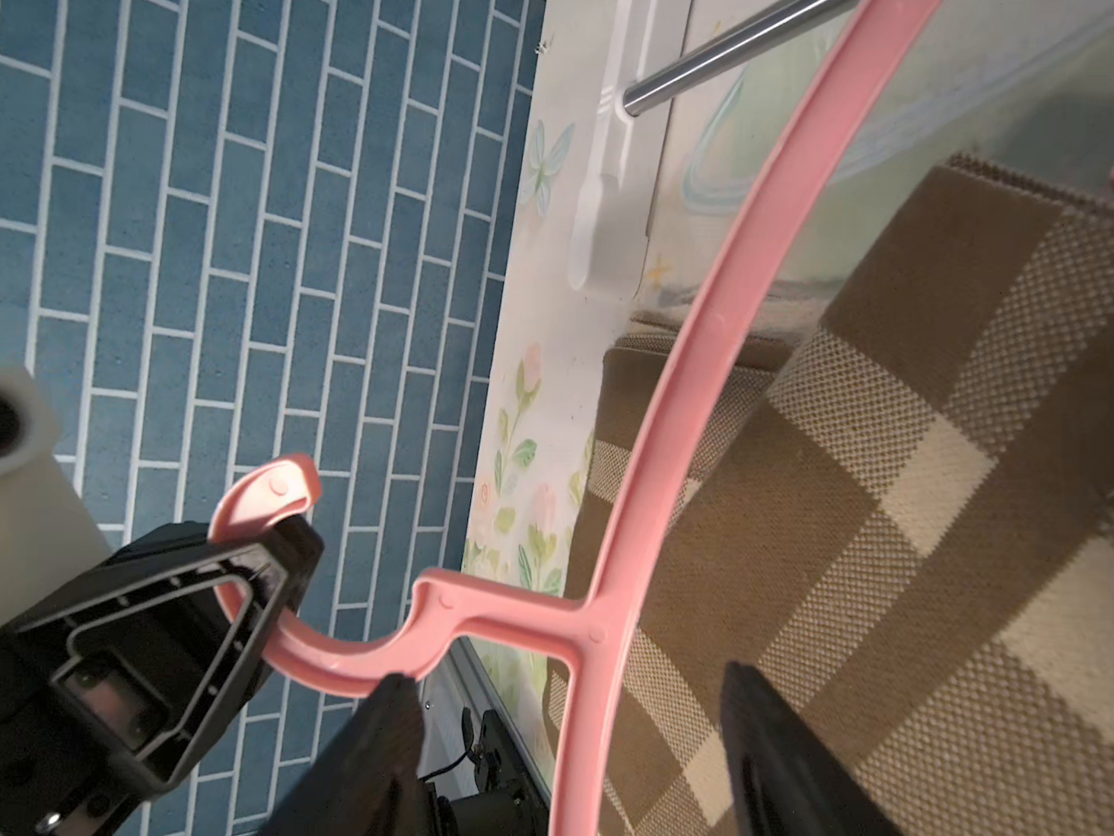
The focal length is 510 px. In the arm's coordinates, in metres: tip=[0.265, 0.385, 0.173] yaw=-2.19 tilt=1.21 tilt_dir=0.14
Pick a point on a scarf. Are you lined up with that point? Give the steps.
Scarf: at (1004, 477)
Spot straight below the gripper: (913, 645)
Offset right in the picture ~ 0.031 m
Offset up in the picture ~ 0.041 m
Picture right, in the arm's axes = (cos(yaw), sin(yaw)) = (cos(-2.19), sin(-2.19)) = (-0.580, -0.814)
Picture up, in the arm's axes = (-sin(yaw), cos(yaw)) = (0.814, -0.580)
Move = offset right * picture right + offset up * picture up = 0.031 * (-0.580, -0.814) + 0.041 * (0.814, -0.580) = (0.015, -0.049) m
New position = tip + move = (0.265, 0.385) + (0.015, -0.049) = (0.280, 0.336) m
Length of the move = sqrt(0.015**2 + (-0.049)**2) = 0.051 m
Lined up (within 0.02 m)? 0.051 >= 0.02, so no
